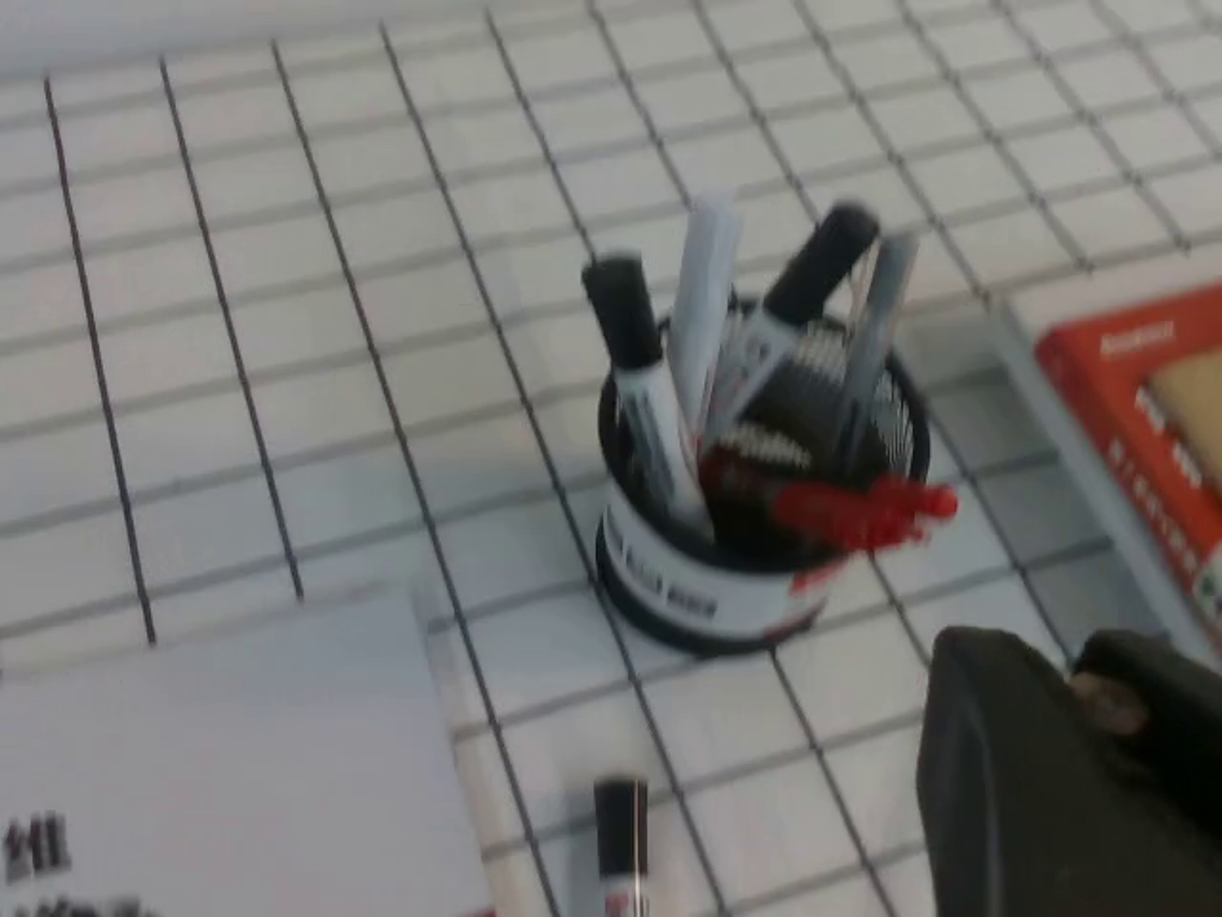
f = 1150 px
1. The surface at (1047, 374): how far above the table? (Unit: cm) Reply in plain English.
Measured up from the table, the surface at (1047, 374) is at 3.7 cm.
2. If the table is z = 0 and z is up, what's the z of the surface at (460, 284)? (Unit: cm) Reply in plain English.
Relative to the table, the height of the surface at (460, 284) is 0.0 cm.
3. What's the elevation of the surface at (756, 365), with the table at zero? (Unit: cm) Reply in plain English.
Relative to the table, the height of the surface at (756, 365) is 9.4 cm.
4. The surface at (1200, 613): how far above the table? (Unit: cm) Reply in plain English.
The surface at (1200, 613) is 3.4 cm above the table.
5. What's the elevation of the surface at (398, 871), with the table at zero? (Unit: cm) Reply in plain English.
Measured up from the table, the surface at (398, 871) is at 0.0 cm.
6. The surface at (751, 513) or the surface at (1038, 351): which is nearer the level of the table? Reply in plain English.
Of the surface at (751, 513) and the surface at (1038, 351), the surface at (1038, 351) is lower.
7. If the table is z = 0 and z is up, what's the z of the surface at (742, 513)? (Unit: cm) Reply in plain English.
Relative to the table, the height of the surface at (742, 513) is 7.8 cm.
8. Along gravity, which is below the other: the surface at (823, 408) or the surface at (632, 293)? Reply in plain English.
Of the surface at (823, 408) and the surface at (632, 293), the surface at (823, 408) is lower.
